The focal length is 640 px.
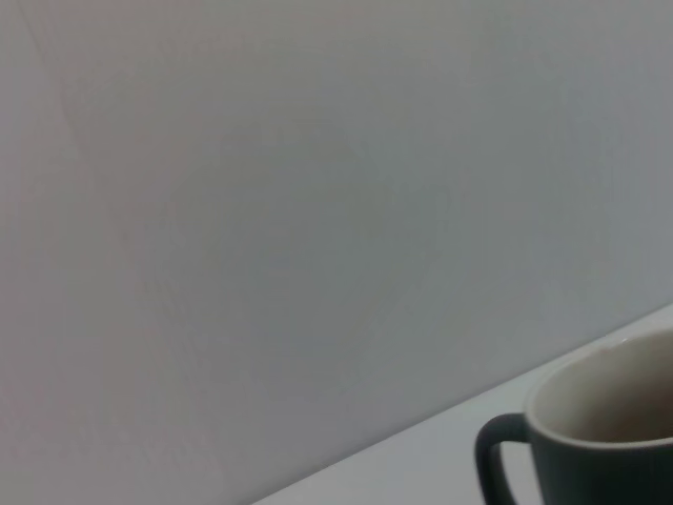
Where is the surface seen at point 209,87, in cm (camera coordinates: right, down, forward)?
(-7.8, -10.9, 41.8)

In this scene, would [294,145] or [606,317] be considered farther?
[606,317]

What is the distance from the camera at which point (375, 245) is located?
1.503 feet

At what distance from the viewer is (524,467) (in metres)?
0.404

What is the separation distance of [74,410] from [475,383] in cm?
28.6

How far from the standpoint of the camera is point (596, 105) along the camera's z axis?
49.2cm

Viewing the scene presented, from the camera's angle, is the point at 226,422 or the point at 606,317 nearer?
the point at 226,422

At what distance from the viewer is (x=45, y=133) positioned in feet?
1.302

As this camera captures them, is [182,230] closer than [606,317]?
Yes

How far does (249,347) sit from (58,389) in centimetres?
12.4

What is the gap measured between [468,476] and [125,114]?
31.3cm

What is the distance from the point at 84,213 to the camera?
1.335 ft

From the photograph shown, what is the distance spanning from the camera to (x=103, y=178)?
407mm

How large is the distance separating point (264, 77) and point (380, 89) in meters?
0.081

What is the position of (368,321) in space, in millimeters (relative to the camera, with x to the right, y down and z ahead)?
(28, 48, 463)

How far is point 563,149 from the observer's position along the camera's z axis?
48.9 cm

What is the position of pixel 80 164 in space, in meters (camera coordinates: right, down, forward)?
(-0.156, -0.057, 0.403)

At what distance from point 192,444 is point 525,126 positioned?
0.330 metres

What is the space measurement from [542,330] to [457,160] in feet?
0.492

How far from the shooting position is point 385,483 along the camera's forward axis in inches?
16.68

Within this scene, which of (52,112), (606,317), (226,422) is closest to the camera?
(52,112)

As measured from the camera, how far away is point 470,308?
1.583 ft

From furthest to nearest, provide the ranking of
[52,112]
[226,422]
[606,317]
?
[606,317], [226,422], [52,112]
